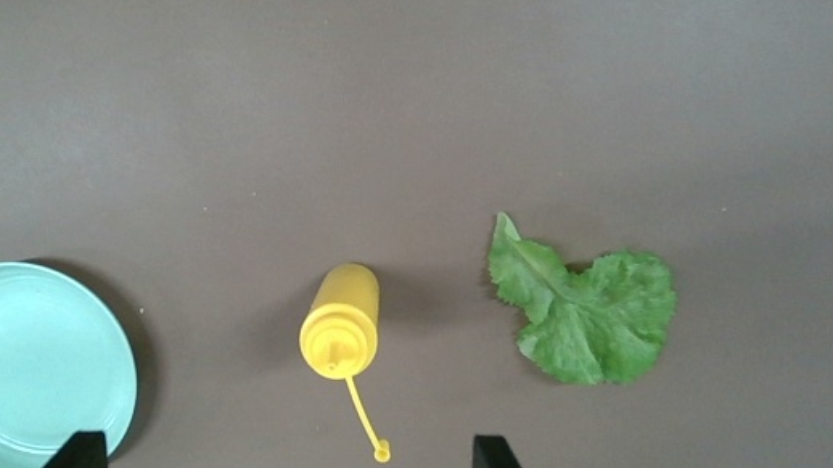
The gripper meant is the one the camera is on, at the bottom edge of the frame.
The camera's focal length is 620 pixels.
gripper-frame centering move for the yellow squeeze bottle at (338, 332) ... right 1.4 cm, down 2.8 cm
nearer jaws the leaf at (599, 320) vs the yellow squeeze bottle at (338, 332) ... yellow squeeze bottle
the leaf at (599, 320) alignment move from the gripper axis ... right 22.3 cm, down 5.6 cm
